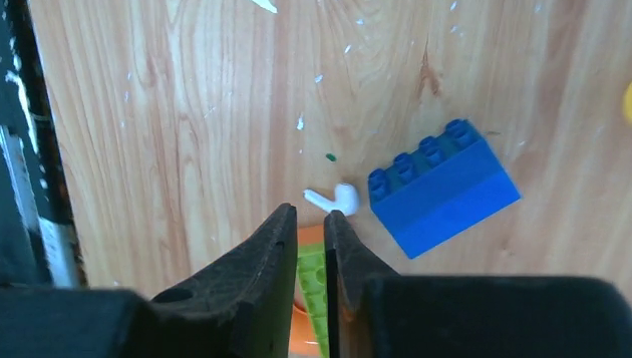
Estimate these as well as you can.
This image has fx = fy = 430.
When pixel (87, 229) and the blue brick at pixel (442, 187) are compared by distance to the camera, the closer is the blue brick at pixel (442, 187).
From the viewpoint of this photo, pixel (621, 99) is 215 millimetres away.
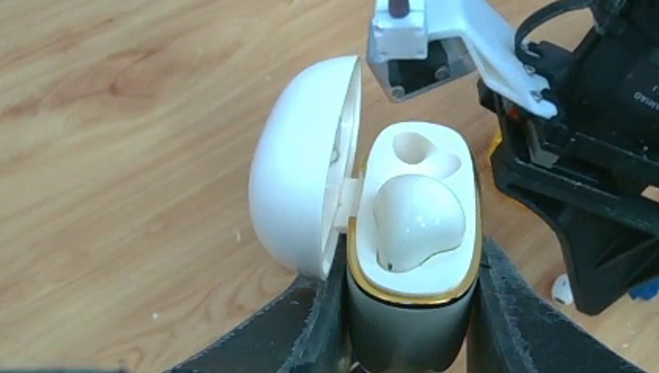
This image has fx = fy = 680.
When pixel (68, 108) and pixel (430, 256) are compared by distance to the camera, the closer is pixel (430, 256).
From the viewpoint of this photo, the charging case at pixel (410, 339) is 110 millimetres away.
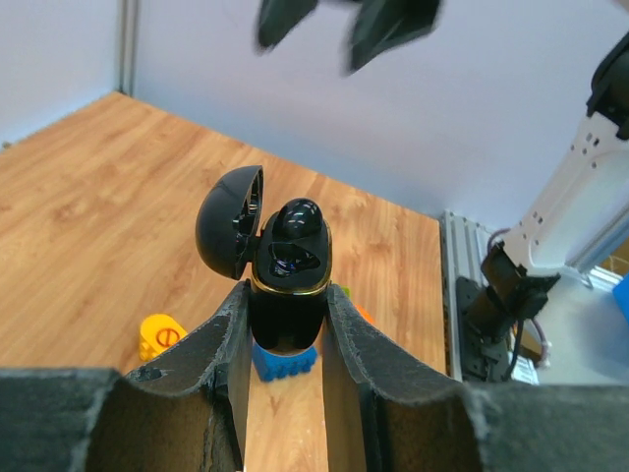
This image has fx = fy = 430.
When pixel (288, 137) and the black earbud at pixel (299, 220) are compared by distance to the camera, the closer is the black earbud at pixel (299, 220).
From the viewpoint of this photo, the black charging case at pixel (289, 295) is 113 millimetres away.
